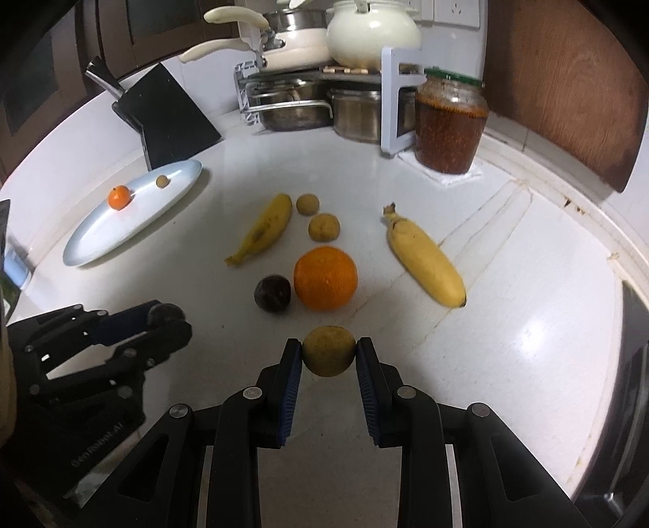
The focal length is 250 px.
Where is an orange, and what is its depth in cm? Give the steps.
Location: (325, 277)
Edges: (293, 278), (357, 278)
Size in pixels = 357 - 293 = 64 px
Actual size ~ 4.4 cm
Distance = focal length * actual size / size in pixels = 250 * 4.4 / 64 = 17.2 cm
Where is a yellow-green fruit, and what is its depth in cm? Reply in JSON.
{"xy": [422, 257], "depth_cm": 18.0}
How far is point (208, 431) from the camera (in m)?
0.063
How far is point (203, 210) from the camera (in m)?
0.285
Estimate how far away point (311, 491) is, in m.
0.108
